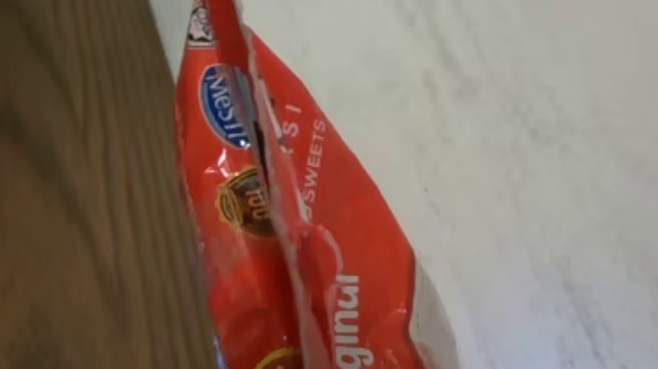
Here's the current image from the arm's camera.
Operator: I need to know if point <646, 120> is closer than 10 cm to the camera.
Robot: No
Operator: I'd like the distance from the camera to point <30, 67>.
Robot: 26.4 cm
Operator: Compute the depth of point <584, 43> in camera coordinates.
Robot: 18.4 cm
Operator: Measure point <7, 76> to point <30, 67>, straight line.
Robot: 1.4 cm
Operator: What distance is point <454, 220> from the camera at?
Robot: 20.8 cm
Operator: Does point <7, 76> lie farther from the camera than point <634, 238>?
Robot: Yes
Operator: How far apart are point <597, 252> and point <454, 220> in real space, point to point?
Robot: 4.9 cm
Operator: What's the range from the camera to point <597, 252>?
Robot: 17.5 cm
